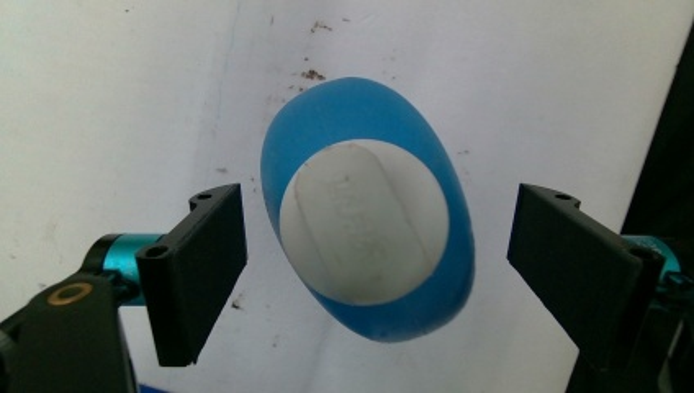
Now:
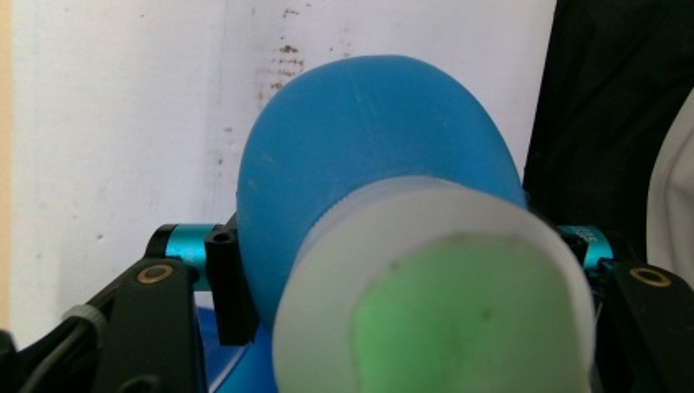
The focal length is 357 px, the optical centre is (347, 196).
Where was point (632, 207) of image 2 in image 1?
out of view
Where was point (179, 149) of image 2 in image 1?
[155, 188]
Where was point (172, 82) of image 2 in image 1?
[156, 101]
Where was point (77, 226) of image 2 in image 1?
[15, 269]
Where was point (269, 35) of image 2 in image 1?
[289, 53]
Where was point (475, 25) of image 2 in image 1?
[566, 71]
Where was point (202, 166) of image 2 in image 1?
[182, 212]
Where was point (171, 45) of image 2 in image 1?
[160, 52]
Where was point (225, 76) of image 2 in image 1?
[225, 100]
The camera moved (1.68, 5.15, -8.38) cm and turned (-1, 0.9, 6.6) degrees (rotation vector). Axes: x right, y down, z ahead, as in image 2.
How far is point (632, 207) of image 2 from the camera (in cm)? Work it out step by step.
Same point in image 1: out of view, so can't triangulate
Estimated depth ≈ 34.0 cm
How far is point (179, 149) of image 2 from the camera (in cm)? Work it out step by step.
Same point in image 1: (155, 188)
Lens distortion: small
Corrected for the turn = (155, 188) rotated by (1, -0.9, -6.6) degrees = (148, 204)
Parallax in y = 204 − 149 = 55 px
Pixels from centre = 204 − 196 = 8 px
Depth = (focal length × move down − pixels from centre × move ahead) / parallax = (357 × 5.15 − 8 × (-8.38)) / 55 = (1838.55 − (-67.04)) / 55 = 1905.59 / 55 = 34.6 cm
